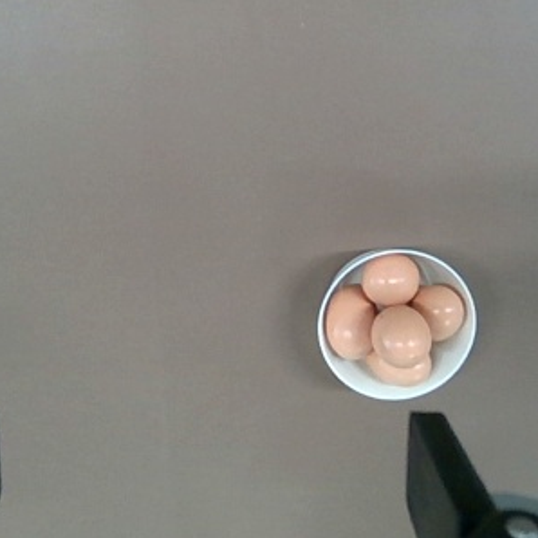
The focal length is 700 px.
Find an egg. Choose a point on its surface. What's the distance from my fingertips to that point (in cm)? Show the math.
Where the fingertips would meet: at (209, 426), depth ≈ 16.4 cm
Egg: at (389, 282), depth ≈ 50.8 cm
Ahead = object depth - fingertip depth = 50.8 - 16.4 = 34.4 cm
Right of the fingertips ≈ 10.8 cm
Down from the fingertips ≈ 2.0 cm
Total distance = √(ahead² + right² + down²) = √(34.4² + 10.8² + 2.0²) = 36.1 cm
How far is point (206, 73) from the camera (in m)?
0.532
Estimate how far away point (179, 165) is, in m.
0.543
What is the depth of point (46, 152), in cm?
54.0
